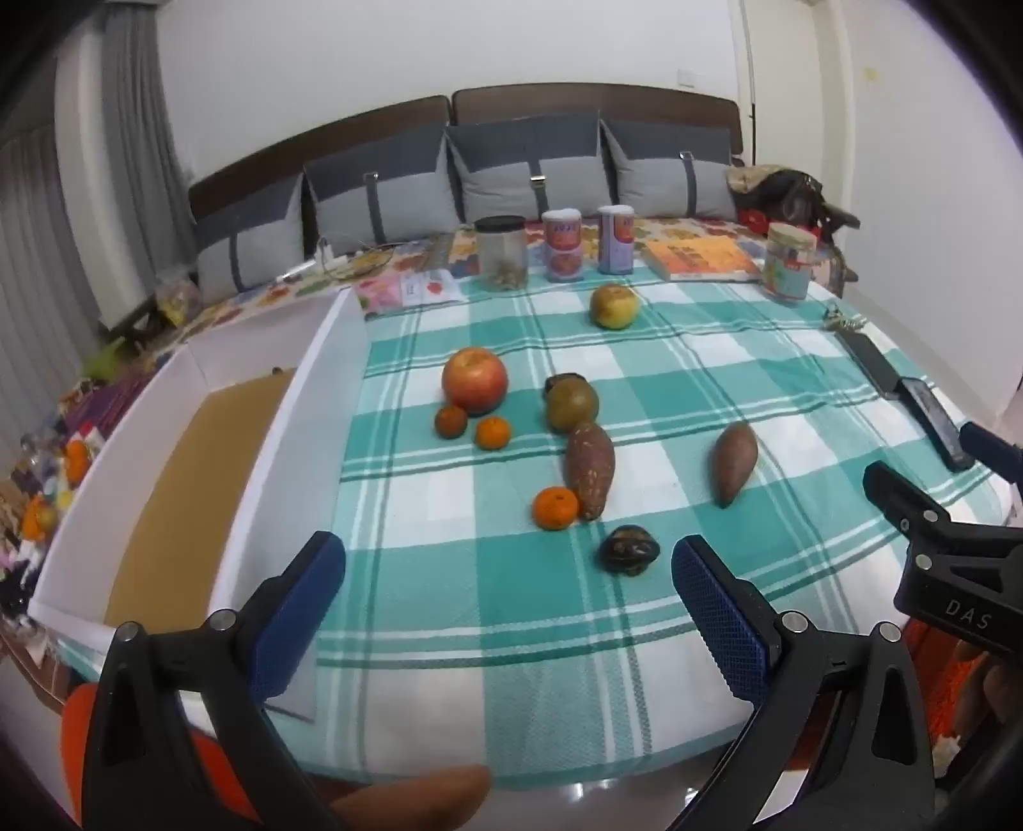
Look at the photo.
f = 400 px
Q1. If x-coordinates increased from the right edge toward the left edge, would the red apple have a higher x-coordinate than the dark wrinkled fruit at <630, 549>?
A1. Yes

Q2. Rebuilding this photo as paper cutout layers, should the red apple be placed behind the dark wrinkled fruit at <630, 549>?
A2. Yes

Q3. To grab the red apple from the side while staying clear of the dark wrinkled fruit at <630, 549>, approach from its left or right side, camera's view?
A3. Left

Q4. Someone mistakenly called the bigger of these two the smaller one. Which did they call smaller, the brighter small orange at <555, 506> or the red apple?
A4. The red apple

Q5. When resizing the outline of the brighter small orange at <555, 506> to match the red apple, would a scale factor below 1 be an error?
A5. Yes

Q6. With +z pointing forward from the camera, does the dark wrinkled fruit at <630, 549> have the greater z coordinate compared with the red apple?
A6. No

